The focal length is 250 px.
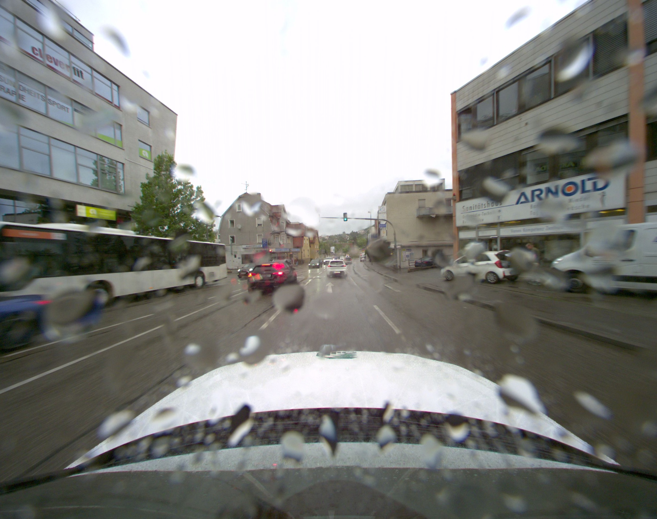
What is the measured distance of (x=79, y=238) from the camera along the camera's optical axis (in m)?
8.43

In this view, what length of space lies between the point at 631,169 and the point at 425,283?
8594 mm

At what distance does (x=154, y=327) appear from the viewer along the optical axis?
5.84m

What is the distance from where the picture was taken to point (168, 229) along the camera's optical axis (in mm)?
22787

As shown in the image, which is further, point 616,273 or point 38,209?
point 38,209

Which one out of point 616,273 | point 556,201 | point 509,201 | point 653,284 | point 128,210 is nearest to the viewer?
point 653,284

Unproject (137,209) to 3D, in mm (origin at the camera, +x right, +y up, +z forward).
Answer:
(-17334, 4235, 21723)

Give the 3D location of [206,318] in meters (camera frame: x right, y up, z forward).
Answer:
(-3.40, -1.60, 6.59)

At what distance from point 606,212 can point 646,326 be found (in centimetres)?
980

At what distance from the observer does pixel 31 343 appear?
4965 millimetres

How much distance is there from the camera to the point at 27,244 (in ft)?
22.7

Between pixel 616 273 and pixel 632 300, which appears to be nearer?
pixel 632 300

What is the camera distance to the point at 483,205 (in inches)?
549

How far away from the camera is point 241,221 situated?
44179 mm

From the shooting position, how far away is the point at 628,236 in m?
7.28

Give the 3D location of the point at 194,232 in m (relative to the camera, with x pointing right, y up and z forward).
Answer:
(-13.85, 2.53, 24.59)

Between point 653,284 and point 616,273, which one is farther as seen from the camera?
point 616,273

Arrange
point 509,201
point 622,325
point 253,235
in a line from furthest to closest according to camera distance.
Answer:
point 253,235 → point 509,201 → point 622,325

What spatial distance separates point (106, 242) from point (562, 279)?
54.5 ft

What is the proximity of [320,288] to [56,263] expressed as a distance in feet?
30.9

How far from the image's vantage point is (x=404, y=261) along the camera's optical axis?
2919cm

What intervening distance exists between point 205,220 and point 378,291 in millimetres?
21791

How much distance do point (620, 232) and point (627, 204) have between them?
324 centimetres
